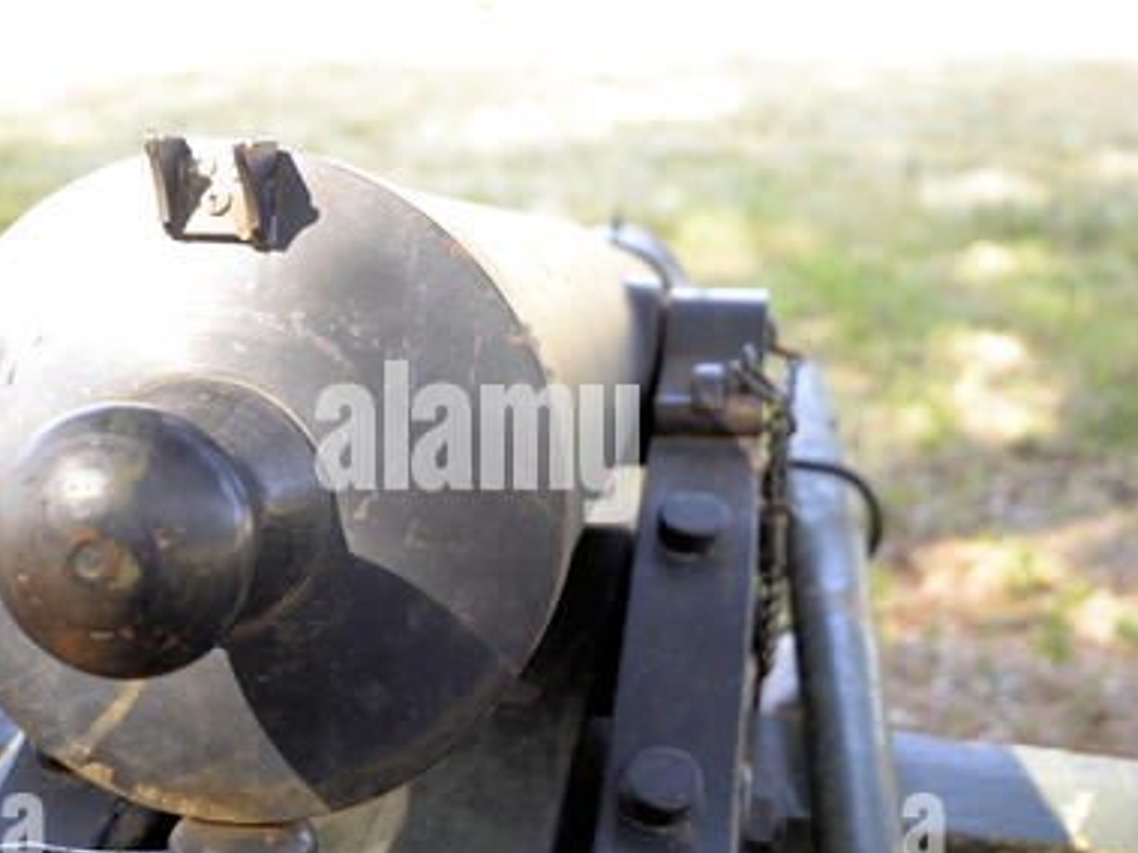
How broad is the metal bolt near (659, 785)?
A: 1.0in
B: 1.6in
B
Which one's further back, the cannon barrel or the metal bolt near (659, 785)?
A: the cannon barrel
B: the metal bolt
B
